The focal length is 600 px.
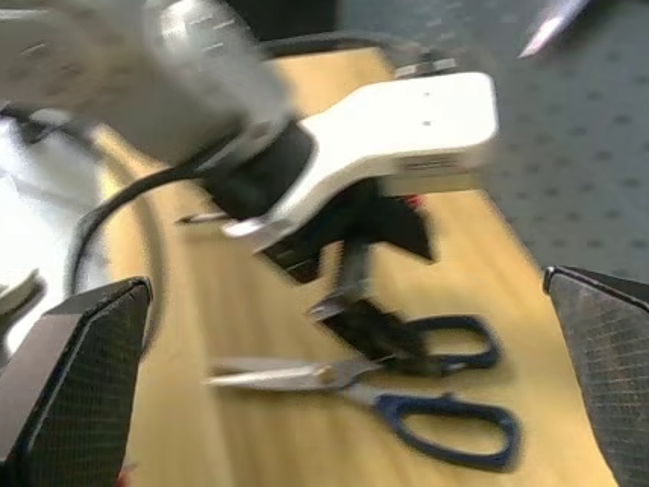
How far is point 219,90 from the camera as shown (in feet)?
0.698

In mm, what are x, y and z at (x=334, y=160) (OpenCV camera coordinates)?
(4, -32, 232)

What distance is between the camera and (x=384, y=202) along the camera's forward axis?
27.0 centimetres

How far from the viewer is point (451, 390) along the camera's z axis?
0.350m

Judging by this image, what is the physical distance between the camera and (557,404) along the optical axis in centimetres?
34.8

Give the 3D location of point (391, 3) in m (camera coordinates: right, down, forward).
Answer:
(0.062, -0.220, 0.549)

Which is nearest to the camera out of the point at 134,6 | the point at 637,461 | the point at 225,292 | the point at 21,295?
the point at 637,461

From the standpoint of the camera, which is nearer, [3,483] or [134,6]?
[3,483]

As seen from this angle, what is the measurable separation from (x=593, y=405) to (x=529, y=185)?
33.0 cm

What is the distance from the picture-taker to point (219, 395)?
0.336 meters

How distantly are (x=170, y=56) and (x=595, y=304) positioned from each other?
0.160 meters

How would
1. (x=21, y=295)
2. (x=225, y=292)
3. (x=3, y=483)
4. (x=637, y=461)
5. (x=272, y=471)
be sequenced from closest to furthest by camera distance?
(x=3, y=483), (x=637, y=461), (x=272, y=471), (x=225, y=292), (x=21, y=295)

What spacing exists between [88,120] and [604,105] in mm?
264

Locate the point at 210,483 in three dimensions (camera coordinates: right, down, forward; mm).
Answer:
(-58, 122, 301)

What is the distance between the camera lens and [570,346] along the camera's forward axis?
0.336 feet

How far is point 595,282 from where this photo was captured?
94 millimetres

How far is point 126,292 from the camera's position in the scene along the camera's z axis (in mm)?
94

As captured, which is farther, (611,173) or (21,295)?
(21,295)

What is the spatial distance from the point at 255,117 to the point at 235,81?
1.5 centimetres

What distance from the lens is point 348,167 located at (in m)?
0.229

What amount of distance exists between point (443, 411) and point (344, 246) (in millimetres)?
124

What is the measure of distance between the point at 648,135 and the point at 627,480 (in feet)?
0.868

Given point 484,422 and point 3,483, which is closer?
point 3,483
